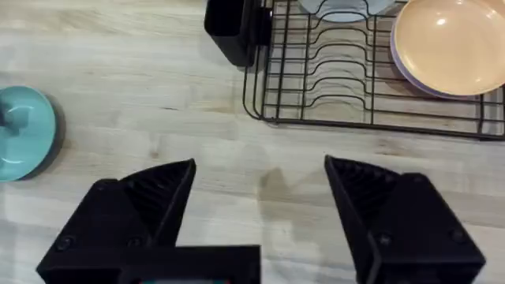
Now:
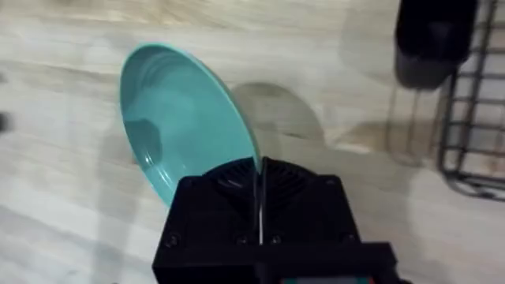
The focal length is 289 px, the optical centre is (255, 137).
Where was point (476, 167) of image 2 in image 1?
[285, 116]
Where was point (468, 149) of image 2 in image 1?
[280, 105]
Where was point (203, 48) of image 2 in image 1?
[98, 49]
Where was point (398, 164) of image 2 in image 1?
[239, 121]
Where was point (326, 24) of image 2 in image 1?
[189, 30]
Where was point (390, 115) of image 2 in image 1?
[234, 89]
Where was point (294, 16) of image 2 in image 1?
[167, 24]
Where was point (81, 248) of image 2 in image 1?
out of view
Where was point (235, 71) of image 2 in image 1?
[123, 65]
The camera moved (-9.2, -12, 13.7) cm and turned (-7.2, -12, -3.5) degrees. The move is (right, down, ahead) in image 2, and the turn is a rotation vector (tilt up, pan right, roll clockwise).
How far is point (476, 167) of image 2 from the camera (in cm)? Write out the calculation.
Match in image 1: (285, 116)
Lens distortion: small
Without the rotation = (285, 116) rotated by (7.2, 12, 3.5) degrees = (352, 81)
Parallax in x = 352 − 476 = -124 px
Pixels from centre = 352 − 255 = 97 px
Depth = (focal length × move right − pixels from centre × move ahead) ÷ parallax = (289 × (-9.2) − 97 × 13.7) ÷ (-124) = (-2658.8 − 1328.9) ÷ (-124) = -3987.7 ÷ (-124) = 32.2 cm
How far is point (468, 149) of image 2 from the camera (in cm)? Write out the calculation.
Match in image 1: (280, 105)
Lens distortion: small
Without the rotation = (280, 105) rotated by (7.2, 12, 3.5) degrees = (348, 69)
Parallax in x = 348 − 468 = -120 px
Pixels from centre = 348 − 255 = 93 px
Depth = (focal length × move right − pixels from centre × move ahead) ÷ parallax = (289 × (-9.2) − 93 × 13.7) ÷ (-120) = (-2658.8 − 1274.1) ÷ (-120) = -3932.9 ÷ (-120) = 32.8 cm
